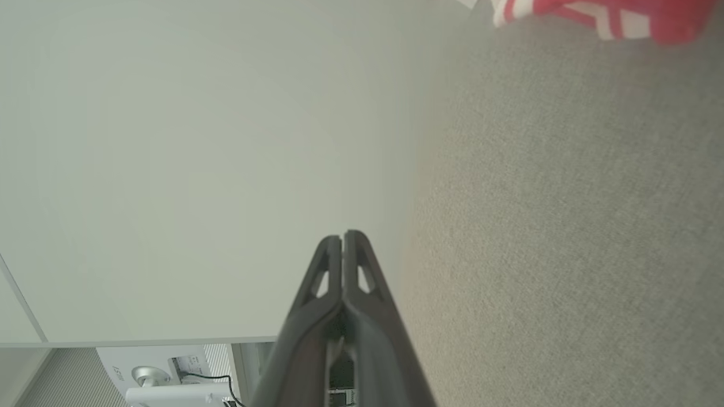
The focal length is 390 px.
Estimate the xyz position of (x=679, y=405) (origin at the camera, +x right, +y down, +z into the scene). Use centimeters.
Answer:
(12.2, 7.8, 15.1)

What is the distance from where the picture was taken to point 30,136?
0.726 metres

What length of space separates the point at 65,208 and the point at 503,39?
3.036ft

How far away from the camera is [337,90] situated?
0.768 m

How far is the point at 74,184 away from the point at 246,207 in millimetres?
360

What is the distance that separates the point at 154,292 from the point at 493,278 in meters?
0.953

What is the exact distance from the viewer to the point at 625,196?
168mm

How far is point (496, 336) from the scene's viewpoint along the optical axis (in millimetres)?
271

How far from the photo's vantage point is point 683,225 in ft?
0.478

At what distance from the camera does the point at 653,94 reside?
155mm

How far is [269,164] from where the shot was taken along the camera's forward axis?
2.731 feet

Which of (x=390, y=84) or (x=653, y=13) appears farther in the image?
(x=390, y=84)

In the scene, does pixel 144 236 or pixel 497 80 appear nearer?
pixel 497 80

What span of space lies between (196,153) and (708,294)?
82.8 centimetres

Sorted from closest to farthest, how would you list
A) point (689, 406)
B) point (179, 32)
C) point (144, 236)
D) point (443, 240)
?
point (689, 406)
point (443, 240)
point (179, 32)
point (144, 236)

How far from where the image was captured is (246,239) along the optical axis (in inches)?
36.32

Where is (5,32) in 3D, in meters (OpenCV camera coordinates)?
(-0.640, -0.308, 0.651)

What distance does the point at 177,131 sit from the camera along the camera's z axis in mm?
778

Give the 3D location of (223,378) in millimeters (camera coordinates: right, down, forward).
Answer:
(-472, 598, 1292)

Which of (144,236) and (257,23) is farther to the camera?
(144,236)

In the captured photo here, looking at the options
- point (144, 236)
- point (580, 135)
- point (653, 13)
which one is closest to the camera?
point (653, 13)

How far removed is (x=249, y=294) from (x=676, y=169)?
0.986 m

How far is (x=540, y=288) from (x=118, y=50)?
2.606 ft
